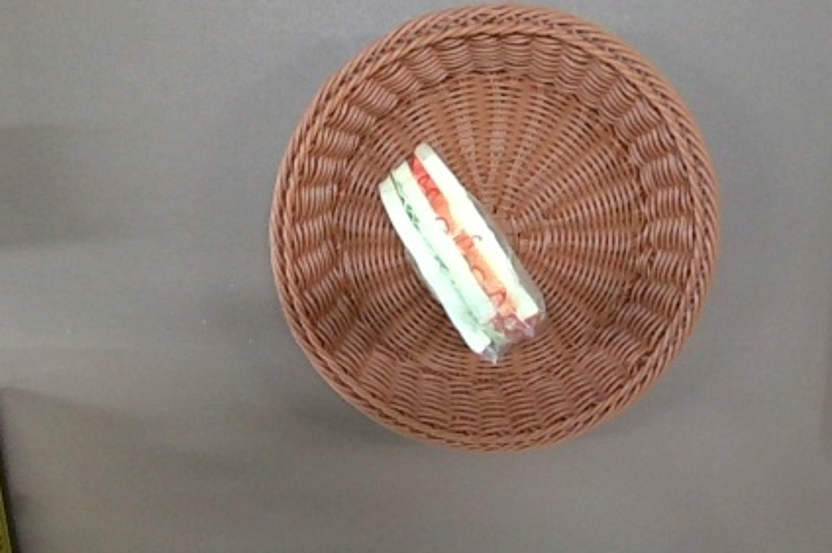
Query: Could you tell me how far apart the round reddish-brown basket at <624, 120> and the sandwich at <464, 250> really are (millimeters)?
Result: 150 millimeters.
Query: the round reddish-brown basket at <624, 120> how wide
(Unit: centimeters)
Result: 29.0 centimeters.
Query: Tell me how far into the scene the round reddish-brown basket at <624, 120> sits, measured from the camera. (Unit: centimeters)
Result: 50.4 centimeters.
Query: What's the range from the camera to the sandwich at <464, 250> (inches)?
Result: 18.0 inches.
